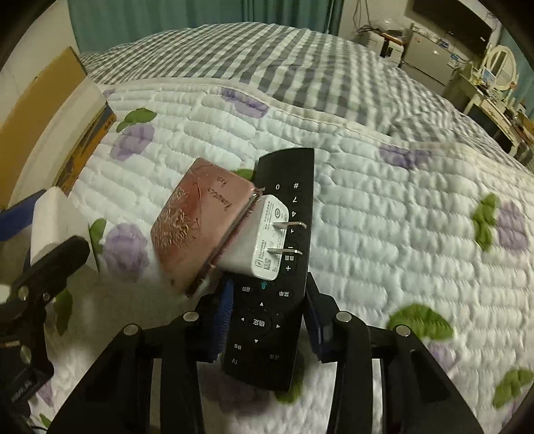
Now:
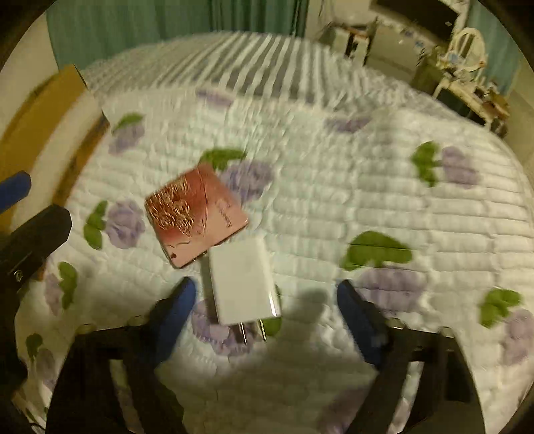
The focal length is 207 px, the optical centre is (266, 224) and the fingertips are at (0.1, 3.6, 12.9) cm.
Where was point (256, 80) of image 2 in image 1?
[296, 82]
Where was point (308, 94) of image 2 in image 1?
[359, 109]
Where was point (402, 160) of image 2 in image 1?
[462, 215]
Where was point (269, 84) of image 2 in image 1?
[312, 90]
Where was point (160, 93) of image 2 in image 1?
[177, 86]
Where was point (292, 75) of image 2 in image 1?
[340, 81]
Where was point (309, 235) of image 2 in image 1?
[347, 300]
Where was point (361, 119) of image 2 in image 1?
[420, 153]
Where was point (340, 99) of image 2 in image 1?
[392, 118]
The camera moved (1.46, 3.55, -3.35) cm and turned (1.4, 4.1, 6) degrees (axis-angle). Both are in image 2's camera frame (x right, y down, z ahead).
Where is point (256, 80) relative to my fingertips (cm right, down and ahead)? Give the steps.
In image 1: (296, 82)
Lens distortion: too large to triangulate
Depth by eye ≈ 19.6 cm
Right of the camera ≈ -1.2 cm
Down from the camera ≈ -16.7 cm
From the fingertips = (right, down, depth) - fingertips = (-1.2, -16.7, 19.6) - (0.1, 3.6, 12.9) = (-1.3, -20.3, 6.7) cm
Is that point where the fingertips would close? no
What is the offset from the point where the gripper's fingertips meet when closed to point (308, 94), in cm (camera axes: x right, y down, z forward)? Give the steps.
In image 1: (359, 109)
Lens distortion: too large to triangulate
Depth by eye ≈ 19.0 cm
Right of the camera ≈ 4.6 cm
Down from the camera ≈ -14.2 cm
From the fingertips = (right, down, depth) - fingertips = (4.6, -14.2, 19.0) - (0.1, 3.6, 12.9) = (4.5, -17.8, 6.1) cm
Is that point where the fingertips would close? no
